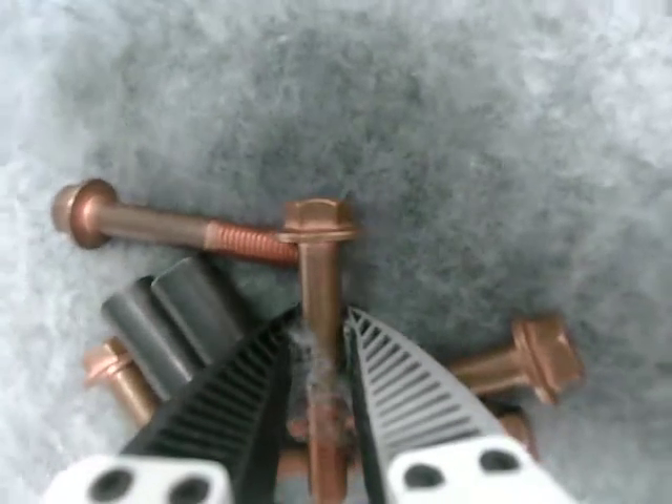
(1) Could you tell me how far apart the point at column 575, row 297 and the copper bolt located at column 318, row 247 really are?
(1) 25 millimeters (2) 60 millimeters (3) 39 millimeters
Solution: 2
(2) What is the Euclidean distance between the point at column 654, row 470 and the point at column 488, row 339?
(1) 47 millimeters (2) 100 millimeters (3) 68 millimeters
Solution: 1
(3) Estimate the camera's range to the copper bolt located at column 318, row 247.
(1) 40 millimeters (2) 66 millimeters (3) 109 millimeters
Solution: 3
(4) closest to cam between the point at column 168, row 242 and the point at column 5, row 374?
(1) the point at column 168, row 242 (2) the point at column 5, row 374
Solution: 1
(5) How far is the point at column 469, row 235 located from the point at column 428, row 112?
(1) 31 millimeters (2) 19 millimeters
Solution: 1
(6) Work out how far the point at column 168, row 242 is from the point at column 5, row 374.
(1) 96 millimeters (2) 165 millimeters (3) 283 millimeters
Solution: 1
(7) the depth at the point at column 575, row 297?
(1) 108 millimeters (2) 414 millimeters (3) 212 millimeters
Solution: 1
